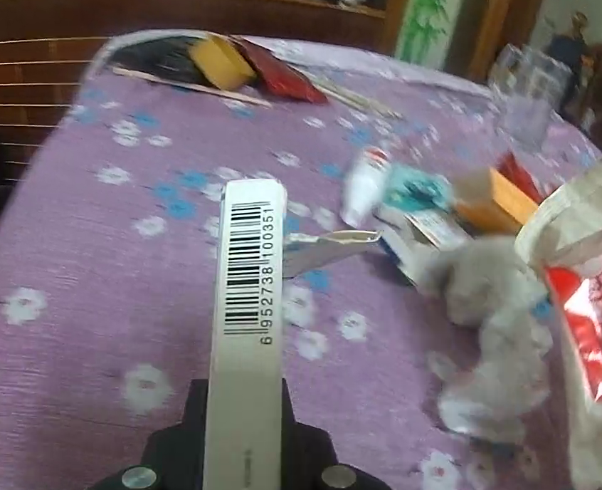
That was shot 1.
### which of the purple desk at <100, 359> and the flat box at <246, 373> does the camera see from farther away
the purple desk

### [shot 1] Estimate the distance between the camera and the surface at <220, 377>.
approximately 3.3 in

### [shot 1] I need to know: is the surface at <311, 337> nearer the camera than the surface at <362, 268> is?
yes

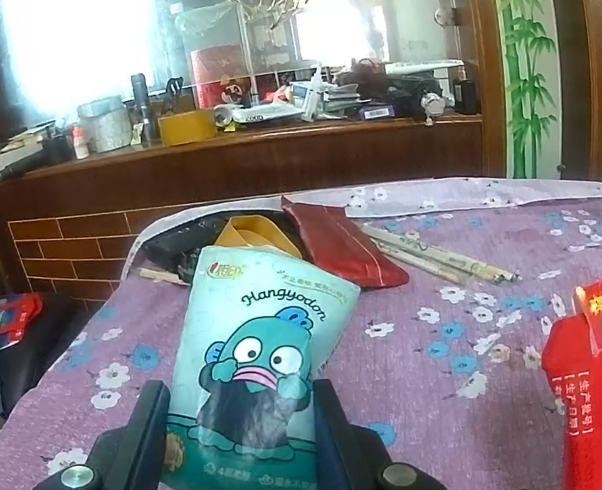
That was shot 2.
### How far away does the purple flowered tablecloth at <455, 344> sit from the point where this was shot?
approximately 11.6 in

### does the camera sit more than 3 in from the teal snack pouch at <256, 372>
yes

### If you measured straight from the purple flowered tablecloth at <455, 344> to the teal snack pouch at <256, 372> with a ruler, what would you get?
approximately 8.9 in

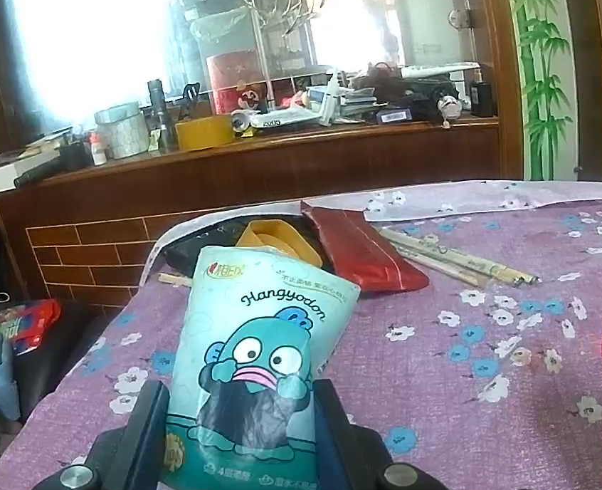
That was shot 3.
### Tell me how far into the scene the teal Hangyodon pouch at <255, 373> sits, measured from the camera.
approximately 4.3 in

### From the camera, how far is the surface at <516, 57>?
approximately 27.0 in

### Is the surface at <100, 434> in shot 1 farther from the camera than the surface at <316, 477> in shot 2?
yes

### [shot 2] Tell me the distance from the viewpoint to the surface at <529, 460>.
approximately 7.5 in

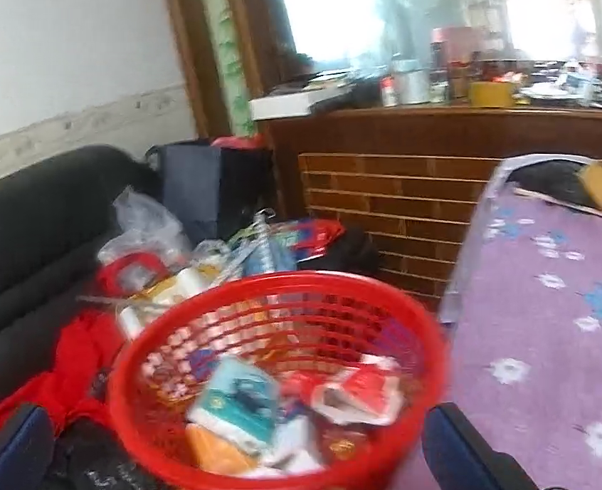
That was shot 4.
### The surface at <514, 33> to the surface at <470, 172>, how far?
approximately 15.4 in

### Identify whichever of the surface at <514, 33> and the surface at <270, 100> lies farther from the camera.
the surface at <270, 100>

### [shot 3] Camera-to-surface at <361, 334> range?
approximately 12.7 in

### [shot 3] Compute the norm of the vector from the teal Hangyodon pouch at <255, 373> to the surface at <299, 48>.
approximately 34.3 in

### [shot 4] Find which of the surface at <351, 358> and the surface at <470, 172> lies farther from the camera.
the surface at <470, 172>

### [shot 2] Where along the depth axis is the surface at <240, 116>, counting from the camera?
approximately 31.6 in

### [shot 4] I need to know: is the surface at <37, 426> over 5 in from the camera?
no

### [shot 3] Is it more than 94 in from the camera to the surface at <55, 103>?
no

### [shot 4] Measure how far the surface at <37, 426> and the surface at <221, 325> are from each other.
approximately 10.0 in

